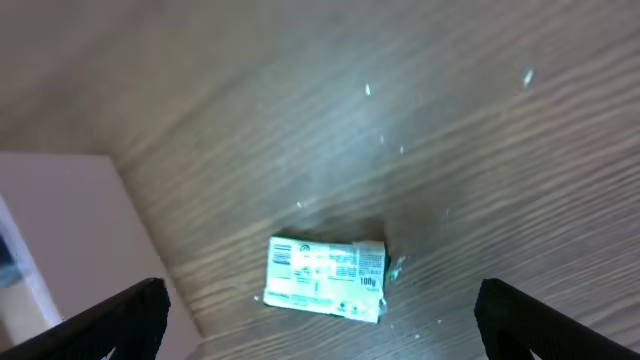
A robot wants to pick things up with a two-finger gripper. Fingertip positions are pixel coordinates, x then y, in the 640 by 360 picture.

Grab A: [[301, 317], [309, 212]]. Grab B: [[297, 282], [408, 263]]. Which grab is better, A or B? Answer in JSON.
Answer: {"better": "A", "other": "finger_hits_object"}

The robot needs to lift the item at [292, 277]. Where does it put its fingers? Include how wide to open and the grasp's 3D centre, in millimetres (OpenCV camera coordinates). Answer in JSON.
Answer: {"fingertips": [[312, 316], [334, 215]], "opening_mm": 82, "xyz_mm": [5, 69, 256]}

